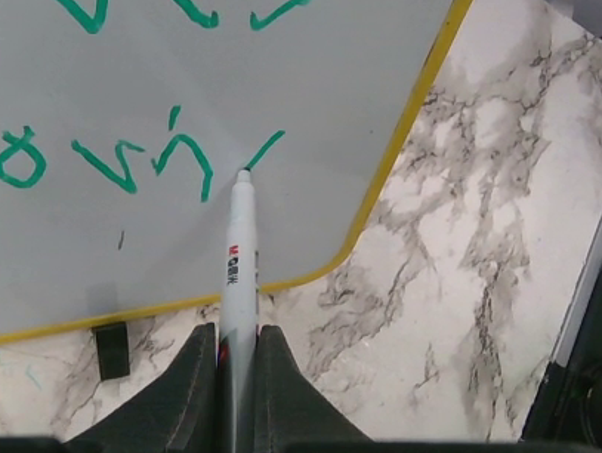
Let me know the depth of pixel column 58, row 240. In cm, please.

Somewhere near 19.8 centimetres.

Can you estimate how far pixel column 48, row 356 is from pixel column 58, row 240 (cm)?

Somewhere around 7.9 centimetres.

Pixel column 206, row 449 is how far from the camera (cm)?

The depth is 8.1 centimetres.

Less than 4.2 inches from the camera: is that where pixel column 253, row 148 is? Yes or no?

no

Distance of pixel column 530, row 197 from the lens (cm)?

36.7 centimetres.

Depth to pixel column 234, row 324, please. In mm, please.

Around 141 millimetres.

